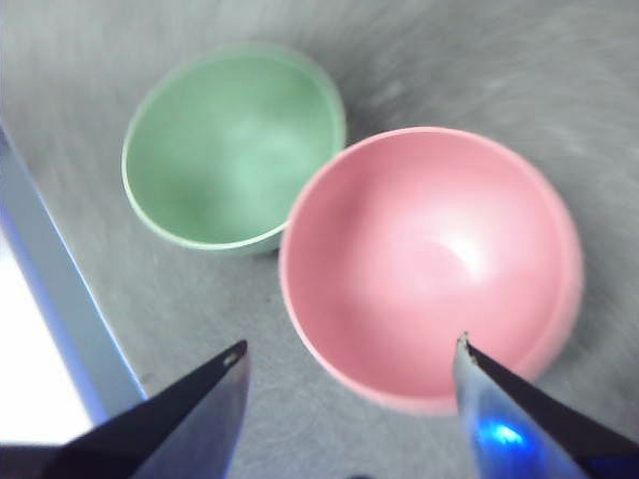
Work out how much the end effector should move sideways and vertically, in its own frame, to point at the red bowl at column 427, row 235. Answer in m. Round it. right 0.05 metres / down 0.03 metres
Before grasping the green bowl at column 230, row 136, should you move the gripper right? no
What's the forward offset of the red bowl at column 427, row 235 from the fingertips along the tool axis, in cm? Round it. 20 centimetres
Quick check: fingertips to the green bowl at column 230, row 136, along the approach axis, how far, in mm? 283 millimetres
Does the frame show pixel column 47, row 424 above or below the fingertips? below
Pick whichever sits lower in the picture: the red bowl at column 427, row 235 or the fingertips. the fingertips
